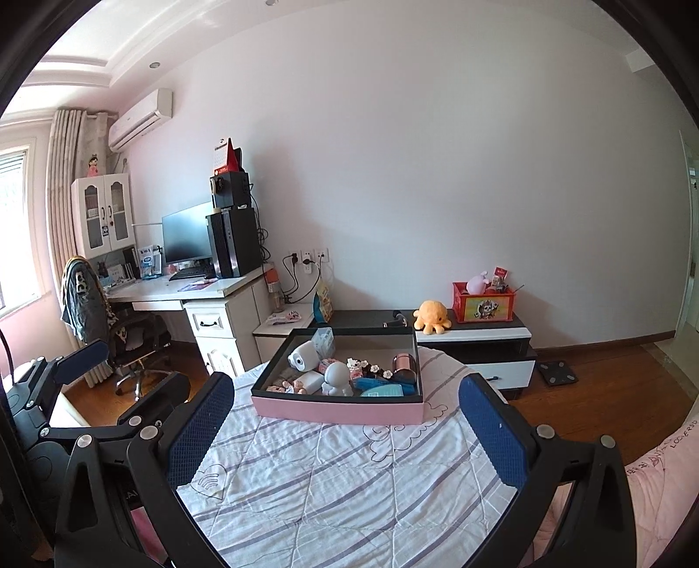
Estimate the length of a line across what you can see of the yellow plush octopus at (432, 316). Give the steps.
Actual span ≈ 16.9 cm
Edges: (415, 318), (448, 316)
Apparent span = sqrt((448 - 415)^2 + (318 - 316)^2) = 33 px
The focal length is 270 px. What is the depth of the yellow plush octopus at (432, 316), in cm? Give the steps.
Distance from the camera = focal length * actual span / apparent span = 270 * 16.9 / 33 = 138.3 cm
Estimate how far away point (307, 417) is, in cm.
40.9
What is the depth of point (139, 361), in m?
1.584
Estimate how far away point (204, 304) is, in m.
1.226
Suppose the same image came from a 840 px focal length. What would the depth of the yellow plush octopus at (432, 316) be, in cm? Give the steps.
Distance from the camera = focal length * actual span / apparent span = 840 * 16.9 / 33 = 430.2 cm
